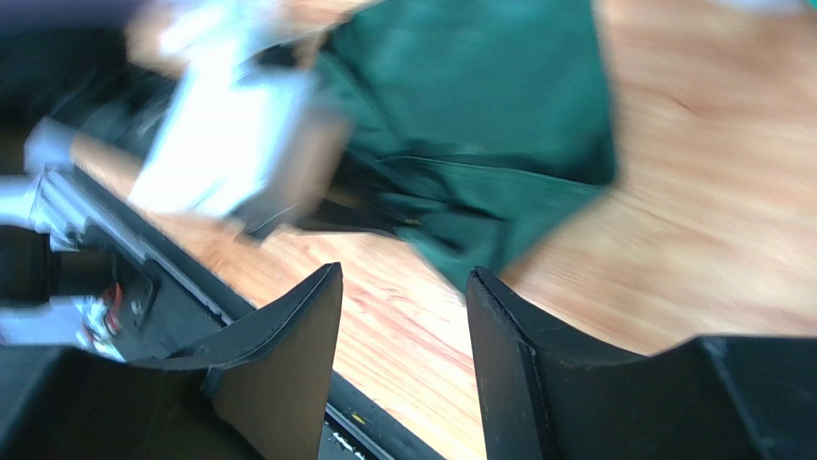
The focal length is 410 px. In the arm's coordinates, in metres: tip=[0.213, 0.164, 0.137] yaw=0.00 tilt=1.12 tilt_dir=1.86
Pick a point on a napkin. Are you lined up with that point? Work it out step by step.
Napkin: pixel (480, 124)
Spot straight below the gripper: (507, 283)
Gap right in the image ~ -0.013 m
Gap up in the image ~ 0.106 m
Image right, in the arm's axes = (cos(yaw), sin(yaw)) = (cos(0.00), sin(0.00)) = (1.000, 0.000)
Image up, in the arm's axes = (-sin(yaw), cos(yaw)) = (0.000, 1.000)
Move = gap right * image right + gap up * image up = -0.013 * (1.000, 0.000) + 0.106 * (0.000, 1.000) = (-0.013, 0.106) m
Goal = tip + move = (0.213, 0.164) + (-0.013, 0.106) = (0.200, 0.270) m
Length of the move = sqrt((-0.013)**2 + 0.106**2) = 0.107 m
Lined up (within 0.02 m)? 0.107 >= 0.02, so no
